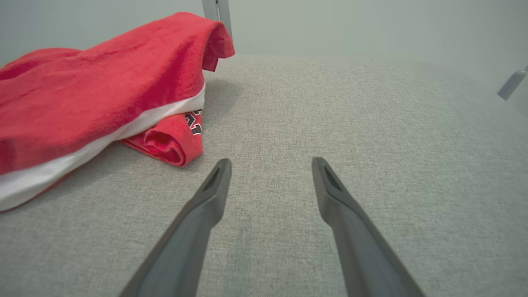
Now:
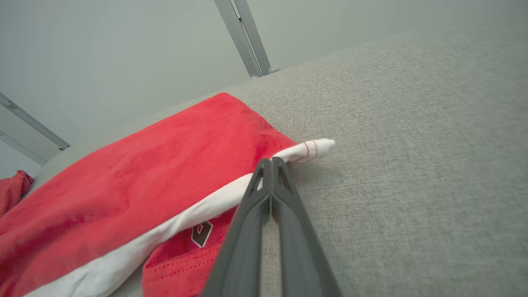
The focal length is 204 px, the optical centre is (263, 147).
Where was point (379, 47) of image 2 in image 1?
[309, 59]
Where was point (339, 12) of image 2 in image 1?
[301, 27]
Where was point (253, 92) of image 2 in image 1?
hidden
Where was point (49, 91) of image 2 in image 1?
out of view
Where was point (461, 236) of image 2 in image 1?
[299, 161]
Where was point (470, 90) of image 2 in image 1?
[343, 96]
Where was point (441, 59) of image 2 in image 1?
[339, 76]
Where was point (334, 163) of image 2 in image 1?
[248, 116]
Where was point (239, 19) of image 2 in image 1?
[216, 1]
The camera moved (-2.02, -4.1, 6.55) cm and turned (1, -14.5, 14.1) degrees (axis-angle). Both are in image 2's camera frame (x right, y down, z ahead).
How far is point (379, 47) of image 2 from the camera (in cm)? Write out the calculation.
Same point in image 1: (309, 59)
Lens distortion: small
Without the rotation = (309, 59) rotated by (-1, 14.5, -14.1) degrees = (341, 41)
Disparity in x = 341 − 379 = -38 px
Pixels from centre = 341 − 263 = 78 px
Depth = (focal length × move right − pixels from centre × move ahead) ÷ disparity = (204 × (-2.02) − 78 × 6.55) ÷ (-38) = (-412.08 − 510.9) ÷ (-38) = -922.98 ÷ (-38) = 24.3 cm
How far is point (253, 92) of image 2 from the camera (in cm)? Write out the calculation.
Same point in image 1: hidden, so can't triangulate
Depth ≈ 27.5 cm
